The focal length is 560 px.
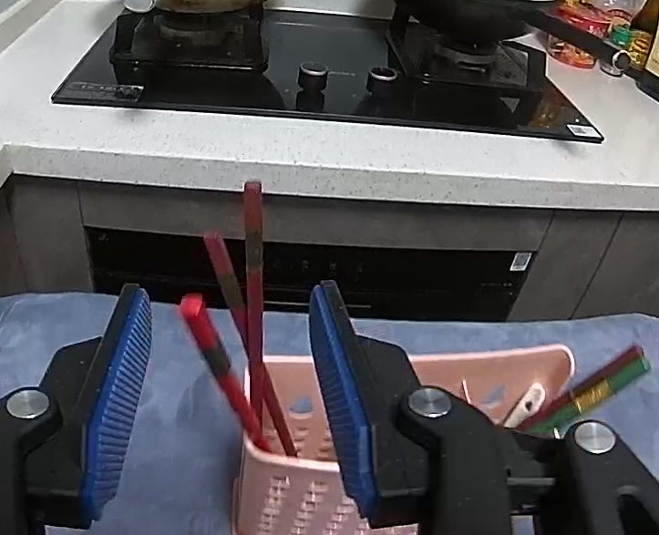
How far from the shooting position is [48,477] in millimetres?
67

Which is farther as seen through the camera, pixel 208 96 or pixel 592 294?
pixel 592 294

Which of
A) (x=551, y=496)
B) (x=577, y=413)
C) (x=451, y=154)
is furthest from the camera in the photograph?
(x=451, y=154)

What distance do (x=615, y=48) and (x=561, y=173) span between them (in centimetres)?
17.5

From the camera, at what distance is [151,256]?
692 millimetres

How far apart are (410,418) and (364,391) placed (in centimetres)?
1.1

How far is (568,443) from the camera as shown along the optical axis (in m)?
0.078

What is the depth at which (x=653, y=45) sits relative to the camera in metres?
0.897

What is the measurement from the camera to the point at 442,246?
2.339ft

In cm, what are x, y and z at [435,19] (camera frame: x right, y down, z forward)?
(16.8, -35.6, 76.5)

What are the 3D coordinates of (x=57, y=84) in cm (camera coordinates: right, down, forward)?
(-36.5, -24.0, 66.3)

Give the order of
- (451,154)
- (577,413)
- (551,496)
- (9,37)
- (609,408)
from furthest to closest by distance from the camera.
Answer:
(9,37), (451,154), (609,408), (577,413), (551,496)

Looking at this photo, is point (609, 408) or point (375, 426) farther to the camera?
point (609, 408)

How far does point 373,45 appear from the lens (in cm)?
89.7

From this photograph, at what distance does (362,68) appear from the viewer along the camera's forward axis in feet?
2.663

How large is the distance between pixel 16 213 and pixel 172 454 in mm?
416

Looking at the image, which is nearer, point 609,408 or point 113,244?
point 609,408

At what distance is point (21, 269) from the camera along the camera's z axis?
2.207 ft

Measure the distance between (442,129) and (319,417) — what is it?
48.2 cm

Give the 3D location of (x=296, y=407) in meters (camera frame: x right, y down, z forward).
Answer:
(-0.017, 0.082, 0.320)

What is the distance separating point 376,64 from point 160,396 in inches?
24.47

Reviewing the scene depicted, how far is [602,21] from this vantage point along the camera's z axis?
3.094ft

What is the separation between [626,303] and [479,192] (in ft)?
1.348
